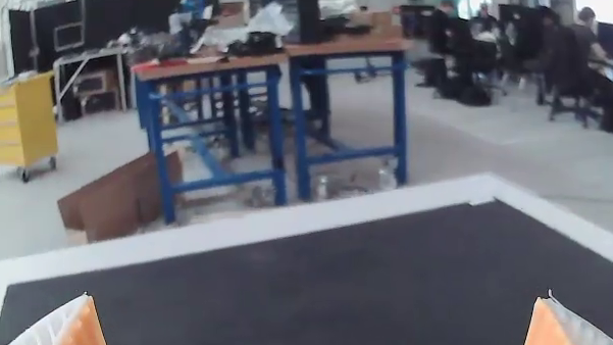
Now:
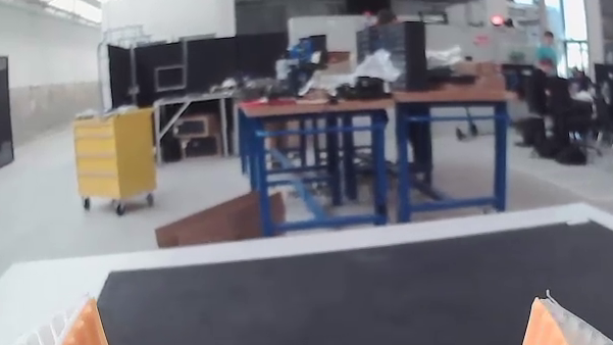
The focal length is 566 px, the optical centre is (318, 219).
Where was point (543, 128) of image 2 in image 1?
[444, 68]
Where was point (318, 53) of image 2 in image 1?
[210, 8]
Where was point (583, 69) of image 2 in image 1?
[486, 6]
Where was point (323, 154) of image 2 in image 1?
[220, 104]
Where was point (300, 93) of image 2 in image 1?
[192, 50]
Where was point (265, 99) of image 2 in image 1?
[157, 61]
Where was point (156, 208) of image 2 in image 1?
[59, 172]
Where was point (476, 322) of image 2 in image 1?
[374, 335]
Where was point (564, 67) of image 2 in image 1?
[466, 5]
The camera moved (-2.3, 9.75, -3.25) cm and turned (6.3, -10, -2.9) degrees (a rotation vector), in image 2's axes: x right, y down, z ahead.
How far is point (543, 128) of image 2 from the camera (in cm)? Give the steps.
Same point in image 1: (444, 68)
Lens distortion: too large to triangulate
Estimated depth ~ 622.0 cm
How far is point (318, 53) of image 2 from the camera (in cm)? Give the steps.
Same point in image 1: (210, 8)
Lens distortion: too large to triangulate
Estimated depth ~ 410.5 cm
